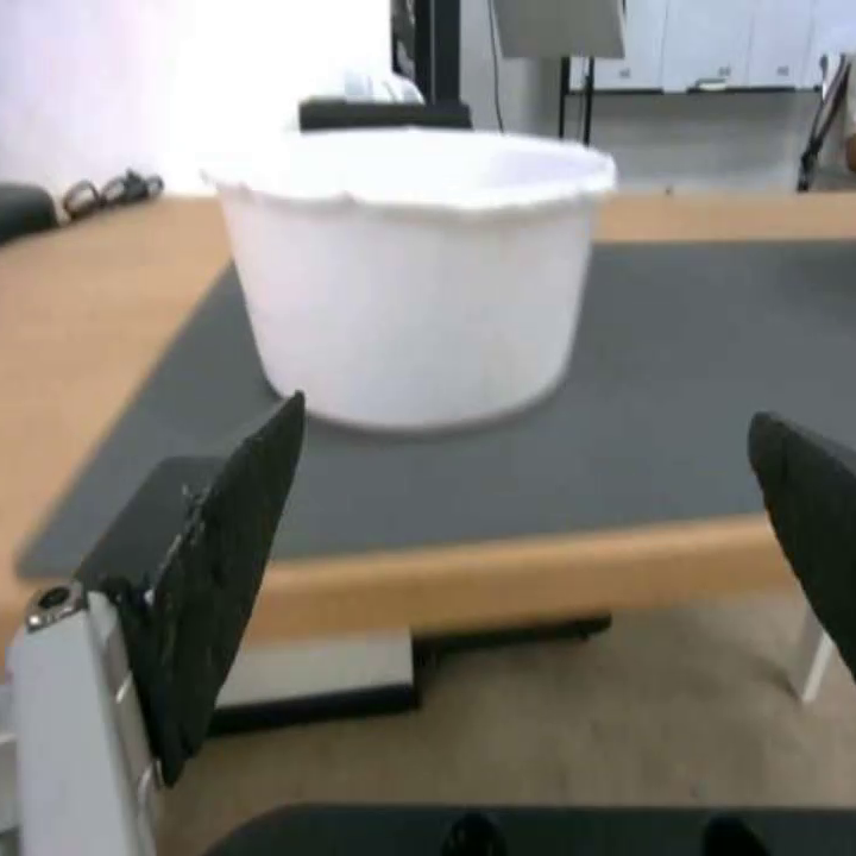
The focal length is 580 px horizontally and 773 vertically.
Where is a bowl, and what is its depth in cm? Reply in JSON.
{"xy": [410, 274], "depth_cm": 27.1}
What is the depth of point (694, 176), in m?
3.145
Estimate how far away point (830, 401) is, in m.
0.362
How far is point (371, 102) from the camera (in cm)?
68.9
